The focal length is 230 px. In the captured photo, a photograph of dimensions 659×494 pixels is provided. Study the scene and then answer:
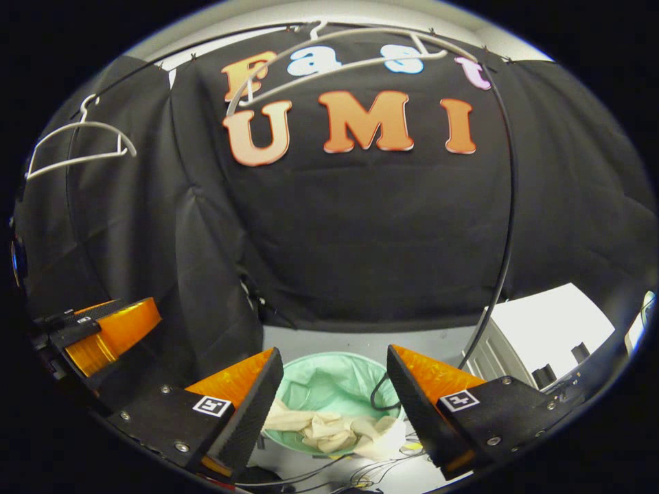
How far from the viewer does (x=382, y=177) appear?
2.743 ft

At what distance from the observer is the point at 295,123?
2.571 feet

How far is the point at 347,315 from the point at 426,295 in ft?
1.43

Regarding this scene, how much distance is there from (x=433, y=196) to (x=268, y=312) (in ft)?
3.65

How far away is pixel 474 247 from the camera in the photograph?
34.36 inches

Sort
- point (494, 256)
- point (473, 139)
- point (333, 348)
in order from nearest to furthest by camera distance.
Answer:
1. point (473, 139)
2. point (494, 256)
3. point (333, 348)

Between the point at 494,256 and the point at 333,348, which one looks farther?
the point at 333,348

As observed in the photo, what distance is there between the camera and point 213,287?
3.134ft

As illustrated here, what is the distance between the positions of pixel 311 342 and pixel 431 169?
1186 millimetres

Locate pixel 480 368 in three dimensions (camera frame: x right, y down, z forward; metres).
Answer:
(0.492, 0.440, 0.475)

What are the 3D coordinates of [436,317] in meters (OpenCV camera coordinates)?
(0.583, 0.431, 1.038)

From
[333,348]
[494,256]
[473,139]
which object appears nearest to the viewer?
[473,139]

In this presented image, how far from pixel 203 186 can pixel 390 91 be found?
967 millimetres

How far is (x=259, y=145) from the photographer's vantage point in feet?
2.72

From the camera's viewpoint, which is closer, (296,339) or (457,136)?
(457,136)

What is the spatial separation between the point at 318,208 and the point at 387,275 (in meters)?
0.47

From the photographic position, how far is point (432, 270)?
0.94 meters

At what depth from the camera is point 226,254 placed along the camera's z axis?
1.00 metres

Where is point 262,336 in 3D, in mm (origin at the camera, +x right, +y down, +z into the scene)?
(-415, 628, 1210)

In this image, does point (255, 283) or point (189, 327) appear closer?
point (189, 327)

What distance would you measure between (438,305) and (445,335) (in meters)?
0.22

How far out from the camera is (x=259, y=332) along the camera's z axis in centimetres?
118.2

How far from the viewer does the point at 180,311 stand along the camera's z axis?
2.580 feet
